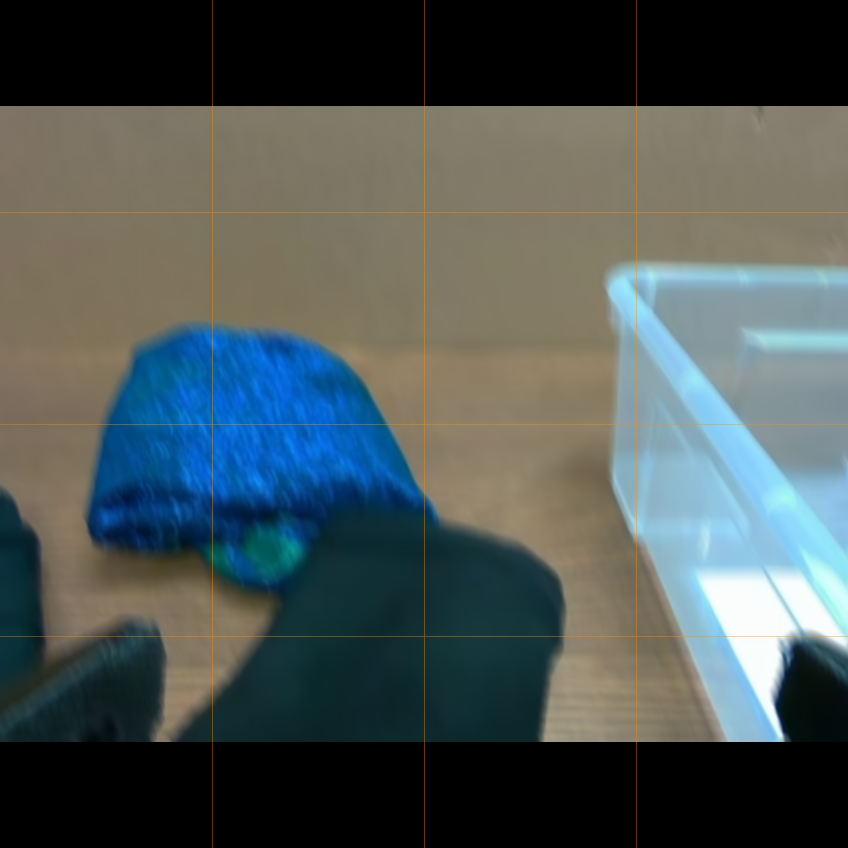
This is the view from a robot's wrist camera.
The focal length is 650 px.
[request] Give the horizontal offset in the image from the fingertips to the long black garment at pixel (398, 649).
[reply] Left: 2.6 cm
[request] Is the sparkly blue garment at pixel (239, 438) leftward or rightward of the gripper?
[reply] Left
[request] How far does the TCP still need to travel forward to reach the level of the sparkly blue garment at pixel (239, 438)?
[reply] 24.4 cm
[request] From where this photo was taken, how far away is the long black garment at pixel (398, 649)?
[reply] 24.5 cm
